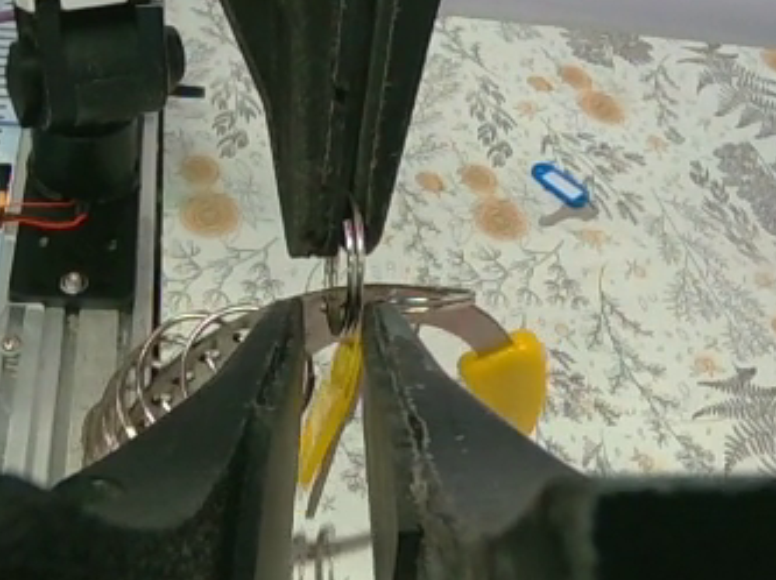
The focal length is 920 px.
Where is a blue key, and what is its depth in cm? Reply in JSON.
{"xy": [558, 187], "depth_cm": 67.0}
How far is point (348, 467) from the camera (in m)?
0.49
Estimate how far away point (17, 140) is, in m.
0.60
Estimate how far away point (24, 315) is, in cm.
51.0
